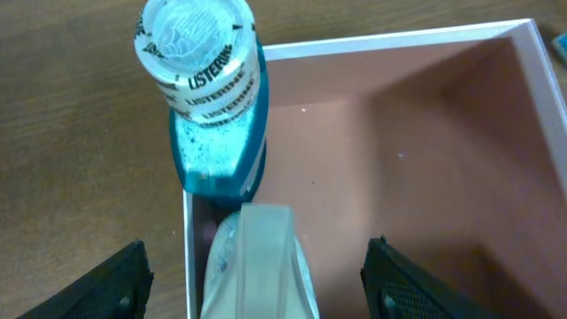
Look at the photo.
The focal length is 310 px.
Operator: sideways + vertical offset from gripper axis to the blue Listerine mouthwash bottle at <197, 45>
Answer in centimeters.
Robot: Left by 1.4 centimeters and up by 6.0 centimeters.
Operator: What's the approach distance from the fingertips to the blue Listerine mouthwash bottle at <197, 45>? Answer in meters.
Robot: 0.010 meters.
